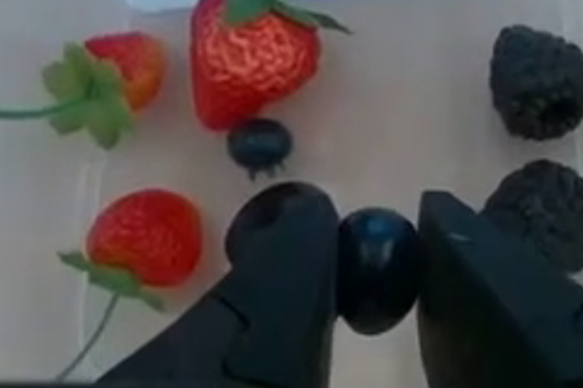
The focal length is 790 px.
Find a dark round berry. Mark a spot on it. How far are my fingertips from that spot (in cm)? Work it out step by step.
Where the fingertips would meet: at (379, 235), depth ≈ 11.0 cm
Dark round berry: at (382, 255), depth ≈ 9.6 cm
Ahead = object depth − fingertip depth = 9.6 − 11.0 = -1.4 cm
Right of the fingertips ≈ -0.1 cm
Down from the fingertips ≈ 0.0 cm
Total distance = √(ahead² + right² + down²) = √((-1.4)² + (-0.1)² + 0.0²) = 1.4 cm
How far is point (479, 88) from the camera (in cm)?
19.3
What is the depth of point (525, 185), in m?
0.165
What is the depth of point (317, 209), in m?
0.099
